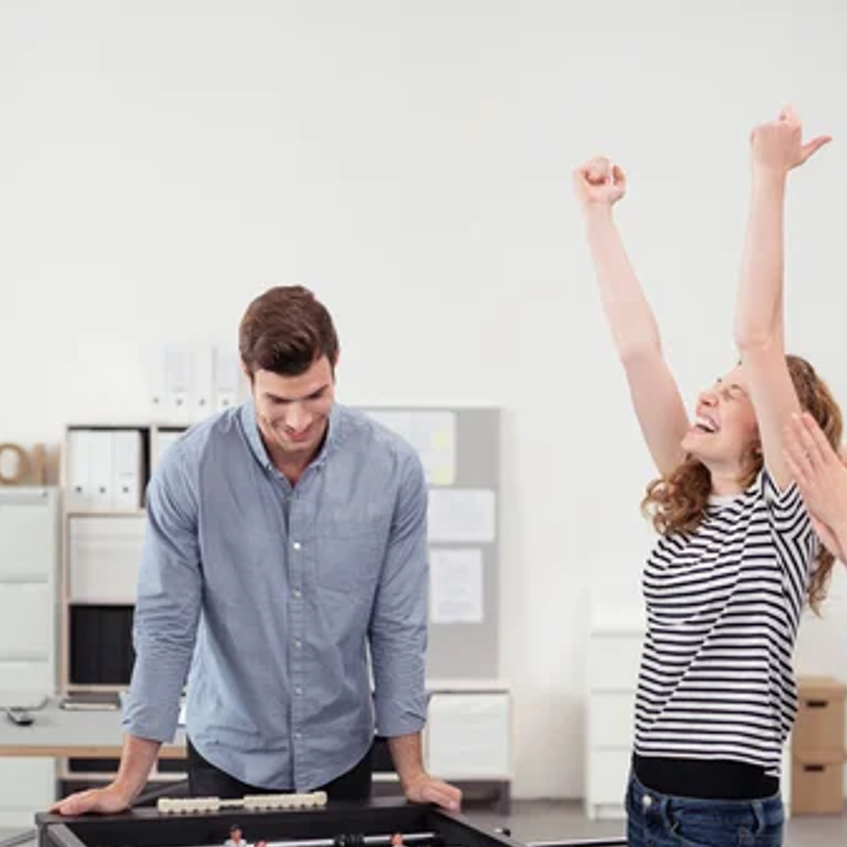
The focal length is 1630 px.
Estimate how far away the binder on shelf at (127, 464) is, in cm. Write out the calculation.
Edges: (129, 428), (129, 508)
Physical size ≈ 33.3 cm
Size in pixels = 508 - 428 = 80 px
Depth = focal length × physical size / size in pixels = 1630 × 33.3 / 80 = 678.5 cm
